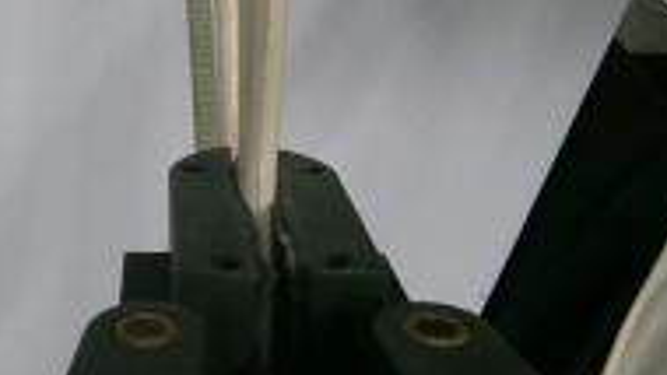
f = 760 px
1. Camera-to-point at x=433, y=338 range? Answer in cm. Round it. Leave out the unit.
8
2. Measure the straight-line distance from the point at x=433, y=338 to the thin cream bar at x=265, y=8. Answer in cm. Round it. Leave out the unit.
4
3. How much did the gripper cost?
I can't tell the gripper's price from the photo.
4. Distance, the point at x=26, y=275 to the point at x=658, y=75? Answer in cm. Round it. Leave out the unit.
37
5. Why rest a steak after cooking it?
Resting lets the juices settle so that fewer run out when it's cut.
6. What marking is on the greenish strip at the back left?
It has fine, evenly spaced lines running across it.
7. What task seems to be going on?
The gripper seems to be holding a thin, pale strip between its dark jaws.
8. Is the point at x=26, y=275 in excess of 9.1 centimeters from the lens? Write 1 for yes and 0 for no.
1
